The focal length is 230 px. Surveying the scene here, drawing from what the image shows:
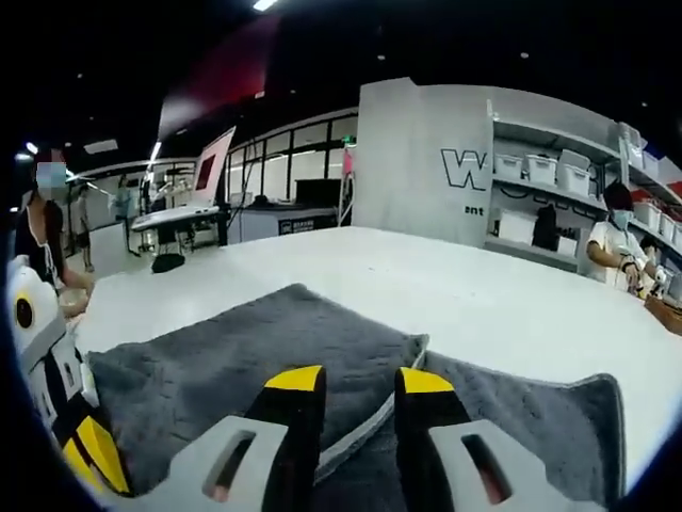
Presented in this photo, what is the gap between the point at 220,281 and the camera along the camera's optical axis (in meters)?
0.428

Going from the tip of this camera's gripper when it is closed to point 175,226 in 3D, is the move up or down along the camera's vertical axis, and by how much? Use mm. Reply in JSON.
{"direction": "up", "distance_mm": 161}

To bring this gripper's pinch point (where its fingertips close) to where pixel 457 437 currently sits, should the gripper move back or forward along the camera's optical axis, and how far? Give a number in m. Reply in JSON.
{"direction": "back", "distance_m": 0.084}

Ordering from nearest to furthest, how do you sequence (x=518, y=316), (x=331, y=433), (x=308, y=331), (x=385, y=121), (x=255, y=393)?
1. (x=331, y=433)
2. (x=255, y=393)
3. (x=308, y=331)
4. (x=518, y=316)
5. (x=385, y=121)

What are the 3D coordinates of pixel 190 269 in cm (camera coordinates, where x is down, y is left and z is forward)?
(0.8, 43.9, 48.8)

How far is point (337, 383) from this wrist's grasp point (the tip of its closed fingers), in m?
0.074

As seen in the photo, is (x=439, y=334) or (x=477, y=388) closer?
(x=477, y=388)

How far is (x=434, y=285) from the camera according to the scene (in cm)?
46.7

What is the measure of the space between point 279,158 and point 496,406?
5001mm

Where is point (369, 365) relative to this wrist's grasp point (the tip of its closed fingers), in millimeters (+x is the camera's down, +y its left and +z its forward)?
(41, -4, 76)

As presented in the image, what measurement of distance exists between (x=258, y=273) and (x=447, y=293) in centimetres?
41.5

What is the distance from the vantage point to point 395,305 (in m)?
0.360

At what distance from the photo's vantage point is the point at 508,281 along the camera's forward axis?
1.666 ft

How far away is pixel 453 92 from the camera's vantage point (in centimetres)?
174.5

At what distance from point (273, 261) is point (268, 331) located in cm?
37.7

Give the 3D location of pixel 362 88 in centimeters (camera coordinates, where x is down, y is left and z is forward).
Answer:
(-235.6, -12.5, 228.1)

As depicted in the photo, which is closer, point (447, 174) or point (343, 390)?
point (343, 390)

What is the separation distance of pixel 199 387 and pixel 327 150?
4.048 metres

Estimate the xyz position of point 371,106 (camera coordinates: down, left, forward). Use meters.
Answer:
(-2.022, -0.227, 2.309)

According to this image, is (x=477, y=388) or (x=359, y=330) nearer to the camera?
(x=477, y=388)

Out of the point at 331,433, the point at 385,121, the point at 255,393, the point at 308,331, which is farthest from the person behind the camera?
the point at 385,121

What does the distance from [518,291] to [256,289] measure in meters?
0.576

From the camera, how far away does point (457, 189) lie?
2028 mm

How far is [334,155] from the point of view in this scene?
11.595ft

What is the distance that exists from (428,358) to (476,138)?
244.7cm

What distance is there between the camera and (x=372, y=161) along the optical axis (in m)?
2.483

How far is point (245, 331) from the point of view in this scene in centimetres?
24.4
